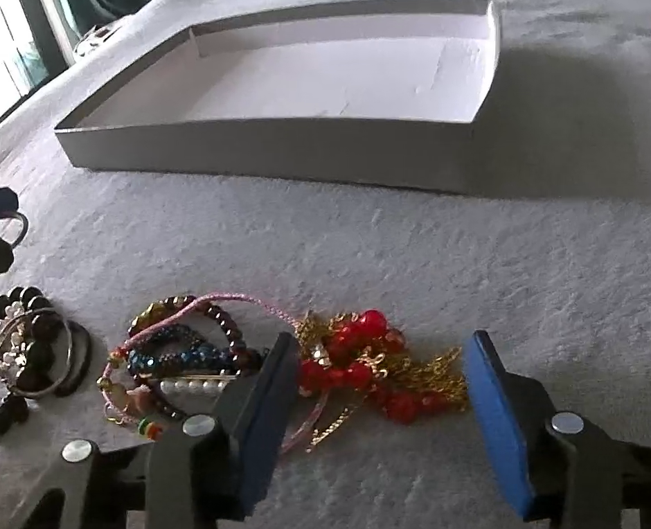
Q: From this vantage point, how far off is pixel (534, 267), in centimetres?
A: 14.7 centimetres.
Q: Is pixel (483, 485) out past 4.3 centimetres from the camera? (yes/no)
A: Yes.
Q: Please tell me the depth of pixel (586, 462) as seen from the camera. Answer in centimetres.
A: 5.9 centimetres.
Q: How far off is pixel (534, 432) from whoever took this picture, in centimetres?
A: 7.0 centimetres.
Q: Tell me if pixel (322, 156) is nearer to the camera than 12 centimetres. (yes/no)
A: No.
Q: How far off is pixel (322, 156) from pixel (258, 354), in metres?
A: 0.095 metres.
